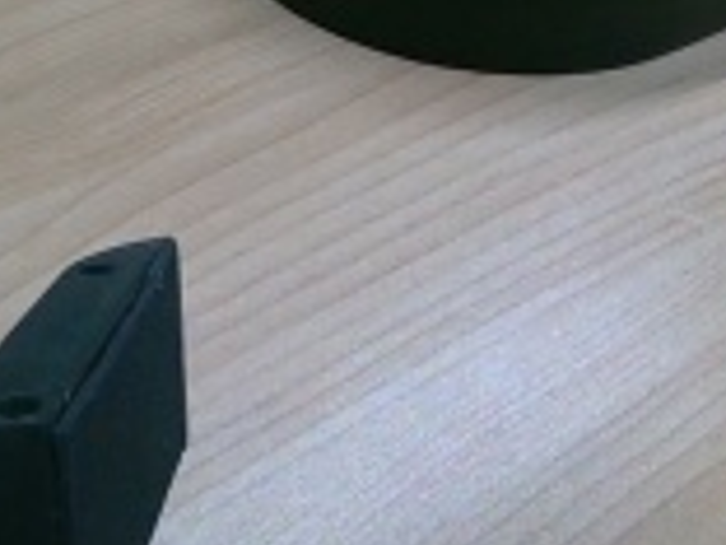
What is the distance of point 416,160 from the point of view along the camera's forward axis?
217 mm

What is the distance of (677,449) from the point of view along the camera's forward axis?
170 millimetres

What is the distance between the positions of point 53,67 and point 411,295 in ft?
0.337

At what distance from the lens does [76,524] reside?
0.234 feet

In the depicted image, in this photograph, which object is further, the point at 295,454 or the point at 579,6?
the point at 579,6

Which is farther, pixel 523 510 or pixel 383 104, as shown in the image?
pixel 383 104

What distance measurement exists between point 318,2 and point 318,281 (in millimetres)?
86

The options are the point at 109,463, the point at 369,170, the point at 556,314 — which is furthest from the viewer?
the point at 369,170

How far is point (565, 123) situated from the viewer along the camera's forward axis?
22.8 cm

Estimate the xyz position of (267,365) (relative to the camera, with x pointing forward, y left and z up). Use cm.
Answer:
(17.7, 1.7, -1.6)

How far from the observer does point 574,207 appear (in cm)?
21.0

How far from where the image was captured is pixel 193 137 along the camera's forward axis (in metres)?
0.217

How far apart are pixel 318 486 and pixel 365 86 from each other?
0.346ft

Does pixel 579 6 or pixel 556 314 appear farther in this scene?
pixel 579 6

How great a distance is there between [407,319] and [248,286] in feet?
0.099

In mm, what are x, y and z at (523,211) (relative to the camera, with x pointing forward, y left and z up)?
(208, -33, 12)

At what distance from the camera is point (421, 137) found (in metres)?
0.222

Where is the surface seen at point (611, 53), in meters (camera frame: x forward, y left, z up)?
(0.240, -0.059, 0.052)

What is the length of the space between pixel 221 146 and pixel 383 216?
1.56 inches

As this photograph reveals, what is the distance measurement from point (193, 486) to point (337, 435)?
25 mm

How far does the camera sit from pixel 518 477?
16.5 centimetres

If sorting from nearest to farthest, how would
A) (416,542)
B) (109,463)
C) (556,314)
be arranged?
(109,463) → (416,542) → (556,314)

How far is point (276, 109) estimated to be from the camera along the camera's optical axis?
225mm
